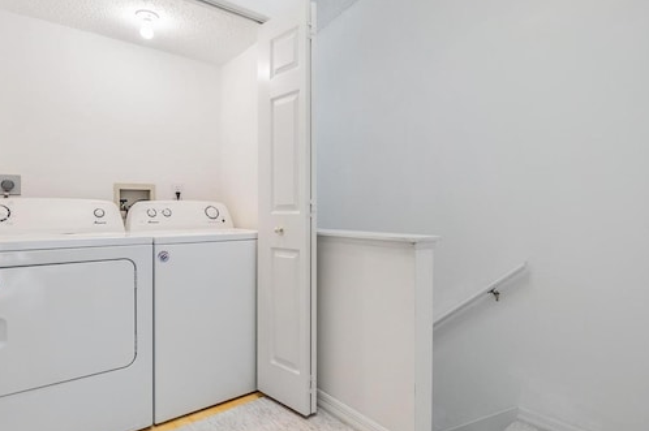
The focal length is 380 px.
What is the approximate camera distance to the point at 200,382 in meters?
1.98

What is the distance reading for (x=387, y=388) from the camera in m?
1.78

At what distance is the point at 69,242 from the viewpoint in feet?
5.27

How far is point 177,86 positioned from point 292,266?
173cm

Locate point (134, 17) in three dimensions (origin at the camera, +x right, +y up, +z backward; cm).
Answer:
(-114, 119, -224)

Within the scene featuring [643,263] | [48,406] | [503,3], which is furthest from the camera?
[503,3]

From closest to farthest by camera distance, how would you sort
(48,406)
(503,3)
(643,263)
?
1. (48,406)
2. (643,263)
3. (503,3)

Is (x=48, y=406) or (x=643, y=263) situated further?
(x=643, y=263)

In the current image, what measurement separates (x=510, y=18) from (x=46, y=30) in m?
2.84

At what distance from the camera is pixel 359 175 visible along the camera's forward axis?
3.40m

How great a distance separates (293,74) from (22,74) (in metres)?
1.65

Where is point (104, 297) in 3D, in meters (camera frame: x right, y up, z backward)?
(-1.02, -0.38, -1.69)

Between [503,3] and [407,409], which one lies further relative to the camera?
[503,3]

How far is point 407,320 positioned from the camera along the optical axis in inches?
67.0

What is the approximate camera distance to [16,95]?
215 cm

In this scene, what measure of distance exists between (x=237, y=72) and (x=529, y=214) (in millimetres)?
2188

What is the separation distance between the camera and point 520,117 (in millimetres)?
2385

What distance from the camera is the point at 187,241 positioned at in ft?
6.40

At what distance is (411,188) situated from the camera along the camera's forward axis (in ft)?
9.76

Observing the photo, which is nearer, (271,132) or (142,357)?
(142,357)

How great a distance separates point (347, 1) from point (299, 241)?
99.0 inches

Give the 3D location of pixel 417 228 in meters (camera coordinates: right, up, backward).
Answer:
(0.69, -0.10, -2.91)

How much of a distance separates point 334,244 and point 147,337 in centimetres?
105
